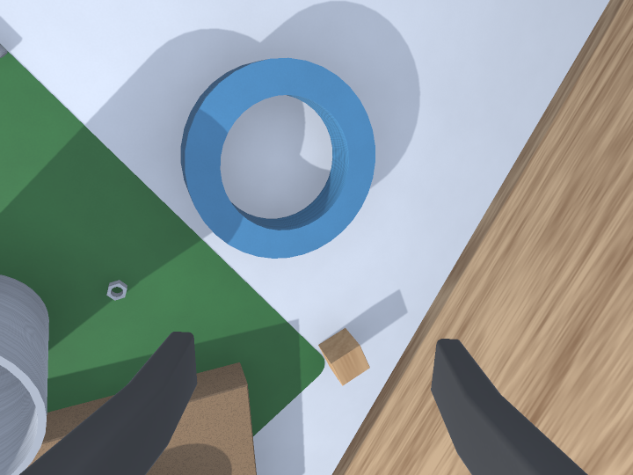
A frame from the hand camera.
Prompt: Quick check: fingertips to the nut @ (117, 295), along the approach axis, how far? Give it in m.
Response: about 0.109 metres

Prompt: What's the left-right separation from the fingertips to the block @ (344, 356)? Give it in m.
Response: right 0.019 metres

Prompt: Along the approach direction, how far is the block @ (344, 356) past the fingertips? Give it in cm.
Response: about 14.7 centimetres

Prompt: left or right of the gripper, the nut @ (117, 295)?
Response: left

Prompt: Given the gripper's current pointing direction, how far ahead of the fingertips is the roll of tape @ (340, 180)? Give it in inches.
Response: about 5.6 inches

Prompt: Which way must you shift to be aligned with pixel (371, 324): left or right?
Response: right

